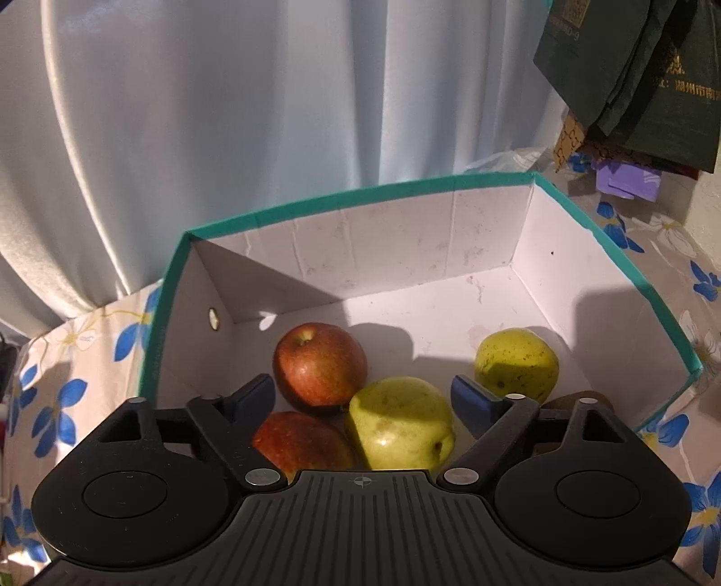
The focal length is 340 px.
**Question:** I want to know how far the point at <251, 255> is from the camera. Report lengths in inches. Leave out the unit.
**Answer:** 9.7

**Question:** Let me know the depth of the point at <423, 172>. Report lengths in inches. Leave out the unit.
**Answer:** 17.0

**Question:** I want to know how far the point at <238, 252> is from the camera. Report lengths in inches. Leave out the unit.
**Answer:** 9.5

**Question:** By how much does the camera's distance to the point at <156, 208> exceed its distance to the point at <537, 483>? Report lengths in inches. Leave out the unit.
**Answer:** 9.7

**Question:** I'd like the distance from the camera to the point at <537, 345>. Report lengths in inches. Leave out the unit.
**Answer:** 7.5

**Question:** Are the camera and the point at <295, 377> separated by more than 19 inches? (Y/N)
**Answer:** N

